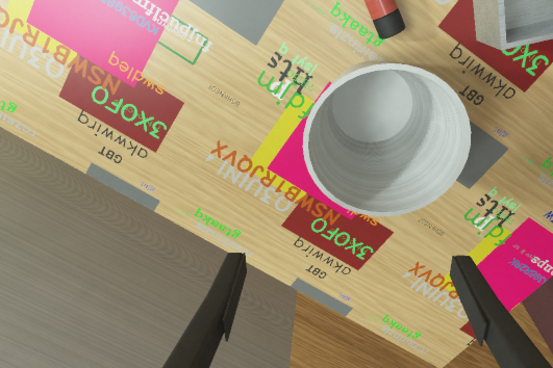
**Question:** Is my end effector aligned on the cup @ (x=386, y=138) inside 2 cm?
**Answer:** no

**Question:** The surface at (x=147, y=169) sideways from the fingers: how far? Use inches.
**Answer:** Around 6.0 in left.

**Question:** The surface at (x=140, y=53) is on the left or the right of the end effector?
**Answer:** I'd say left.

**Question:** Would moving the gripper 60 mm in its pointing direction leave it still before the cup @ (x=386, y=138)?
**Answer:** yes

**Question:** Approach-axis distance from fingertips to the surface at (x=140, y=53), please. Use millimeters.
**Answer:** I'd say 137 mm.

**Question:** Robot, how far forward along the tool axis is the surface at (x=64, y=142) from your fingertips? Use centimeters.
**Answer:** 13.9 cm in the pointing direction.

